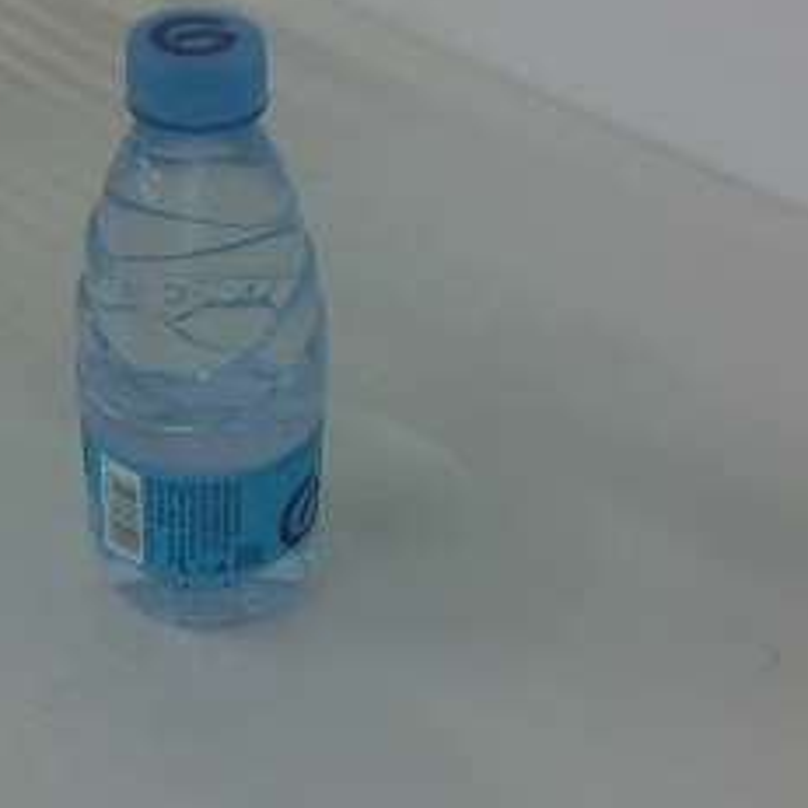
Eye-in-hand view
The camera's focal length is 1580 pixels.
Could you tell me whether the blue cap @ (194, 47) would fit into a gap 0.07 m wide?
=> yep
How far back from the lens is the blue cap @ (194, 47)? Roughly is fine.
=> 14 in
